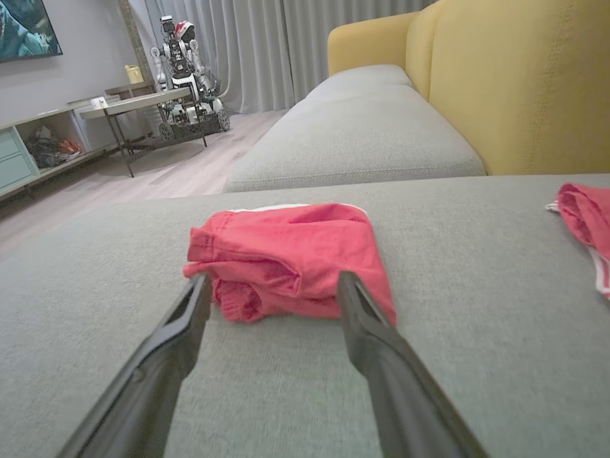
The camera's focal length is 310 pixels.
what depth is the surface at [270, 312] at 0.237 m
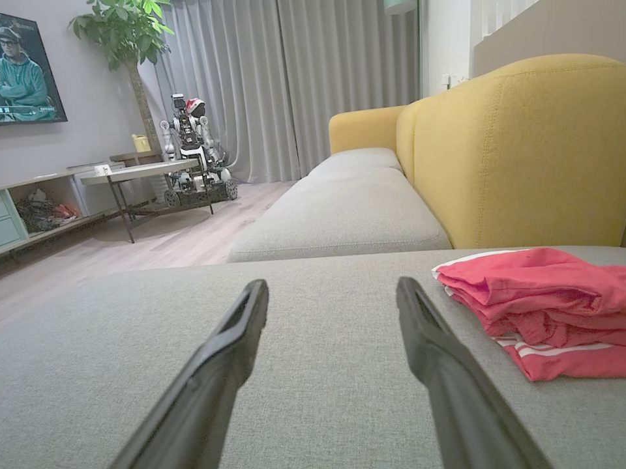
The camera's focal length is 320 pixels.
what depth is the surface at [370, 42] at 3.609 m
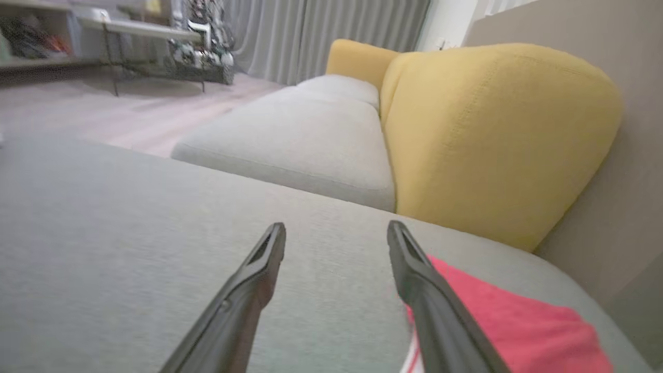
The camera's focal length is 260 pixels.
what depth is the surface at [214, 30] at 2.553 m
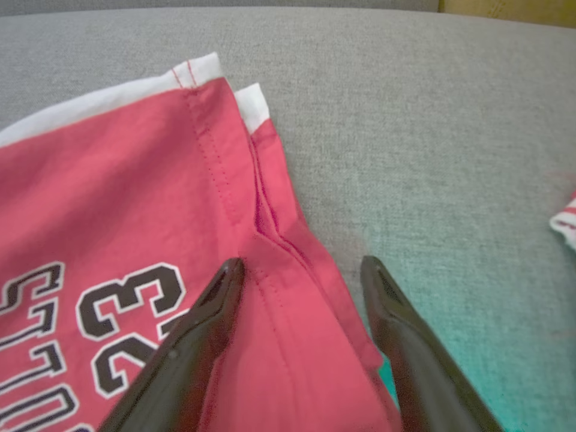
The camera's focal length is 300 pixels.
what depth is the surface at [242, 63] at 0.154 m
